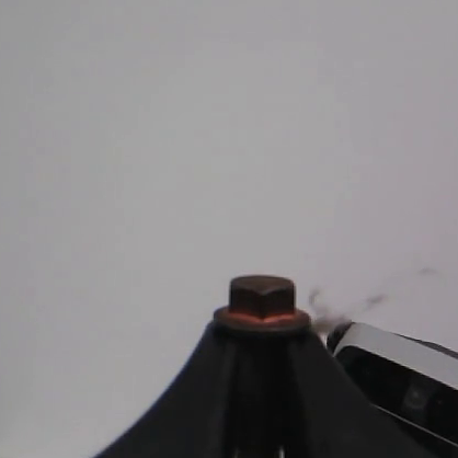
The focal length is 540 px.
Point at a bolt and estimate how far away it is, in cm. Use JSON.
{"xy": [260, 298], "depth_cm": 10.6}
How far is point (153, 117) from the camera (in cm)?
62.1
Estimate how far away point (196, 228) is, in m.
0.635
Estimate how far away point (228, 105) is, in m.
0.598
